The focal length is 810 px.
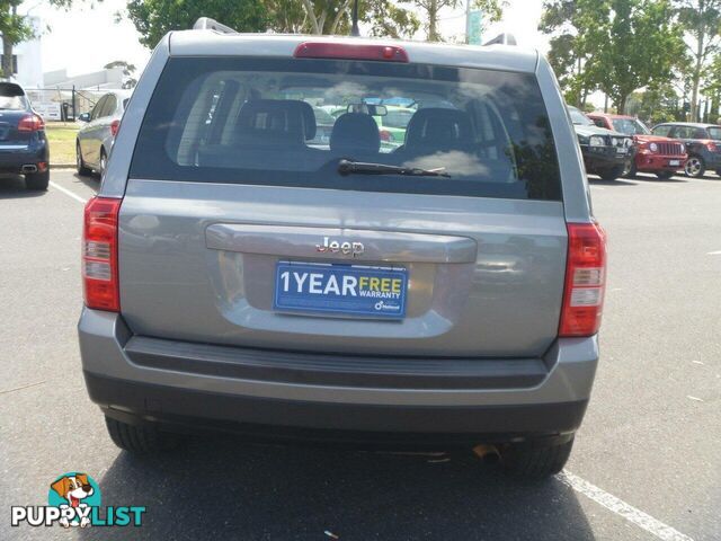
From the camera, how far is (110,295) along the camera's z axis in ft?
9.34

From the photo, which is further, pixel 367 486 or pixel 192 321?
pixel 367 486

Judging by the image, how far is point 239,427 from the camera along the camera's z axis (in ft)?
9.26

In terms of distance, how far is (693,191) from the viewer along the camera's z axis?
19.6 meters

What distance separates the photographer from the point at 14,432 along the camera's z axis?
3838 mm

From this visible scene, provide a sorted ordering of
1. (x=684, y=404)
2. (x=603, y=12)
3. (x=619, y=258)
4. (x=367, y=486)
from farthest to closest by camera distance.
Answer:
(x=603, y=12) → (x=619, y=258) → (x=684, y=404) → (x=367, y=486)

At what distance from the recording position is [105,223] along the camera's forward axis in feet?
9.27

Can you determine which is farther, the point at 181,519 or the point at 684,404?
the point at 684,404

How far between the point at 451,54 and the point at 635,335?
152 inches

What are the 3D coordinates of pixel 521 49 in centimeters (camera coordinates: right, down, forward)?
(61, -85, 309)

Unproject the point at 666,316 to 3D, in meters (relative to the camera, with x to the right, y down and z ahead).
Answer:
(2.58, 0.39, 6.80)

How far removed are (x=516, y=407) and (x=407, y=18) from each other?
123 feet

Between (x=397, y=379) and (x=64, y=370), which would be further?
(x=64, y=370)

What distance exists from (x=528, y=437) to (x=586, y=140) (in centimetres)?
1841

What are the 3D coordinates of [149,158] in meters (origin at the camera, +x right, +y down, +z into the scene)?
(-0.75, -0.40, 2.86)

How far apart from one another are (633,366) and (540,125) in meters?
2.92

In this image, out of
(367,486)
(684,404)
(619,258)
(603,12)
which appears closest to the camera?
(367,486)

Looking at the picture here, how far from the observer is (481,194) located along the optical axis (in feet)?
9.23

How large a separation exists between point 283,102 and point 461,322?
3.58 ft

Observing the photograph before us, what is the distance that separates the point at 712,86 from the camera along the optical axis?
4112 centimetres

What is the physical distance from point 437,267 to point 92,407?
2272 millimetres

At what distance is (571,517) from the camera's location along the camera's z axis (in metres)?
3.24

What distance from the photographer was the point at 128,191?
2838 millimetres
